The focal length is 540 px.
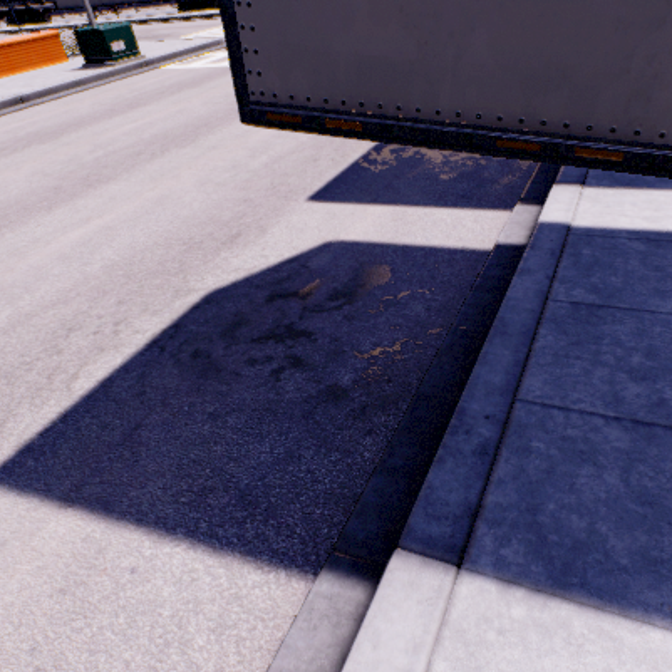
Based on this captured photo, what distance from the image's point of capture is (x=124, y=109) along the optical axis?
47.6 feet

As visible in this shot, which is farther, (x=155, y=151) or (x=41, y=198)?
(x=155, y=151)

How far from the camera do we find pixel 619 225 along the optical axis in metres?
5.06

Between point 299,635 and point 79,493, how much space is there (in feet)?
6.29

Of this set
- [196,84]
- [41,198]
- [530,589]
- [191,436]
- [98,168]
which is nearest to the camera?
[530,589]

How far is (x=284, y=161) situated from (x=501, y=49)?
6.70 m

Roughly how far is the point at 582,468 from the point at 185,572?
7.47ft

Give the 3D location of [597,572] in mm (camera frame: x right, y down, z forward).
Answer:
(1211, 1095, 2300)

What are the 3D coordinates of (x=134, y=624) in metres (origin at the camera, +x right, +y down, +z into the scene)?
(-1.02, 1.50, 2.82)

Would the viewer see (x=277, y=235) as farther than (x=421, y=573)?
Yes

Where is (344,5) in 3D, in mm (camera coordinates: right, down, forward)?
(66, -1792, 3057)

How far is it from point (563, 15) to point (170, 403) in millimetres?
3593

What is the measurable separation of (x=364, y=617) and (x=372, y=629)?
0.26ft

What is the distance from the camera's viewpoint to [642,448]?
2827 millimetres

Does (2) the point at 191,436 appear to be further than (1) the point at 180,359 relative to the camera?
No

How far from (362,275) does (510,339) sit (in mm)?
2095

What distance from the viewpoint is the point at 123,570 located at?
3.10m

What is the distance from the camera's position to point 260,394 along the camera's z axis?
13.8 feet

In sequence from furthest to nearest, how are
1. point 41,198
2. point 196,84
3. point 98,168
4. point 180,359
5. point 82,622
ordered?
1. point 196,84
2. point 98,168
3. point 41,198
4. point 180,359
5. point 82,622

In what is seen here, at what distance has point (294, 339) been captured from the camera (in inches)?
188

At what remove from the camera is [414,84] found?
310 cm

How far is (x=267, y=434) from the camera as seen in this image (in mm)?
3825

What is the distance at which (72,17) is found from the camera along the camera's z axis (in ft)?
174
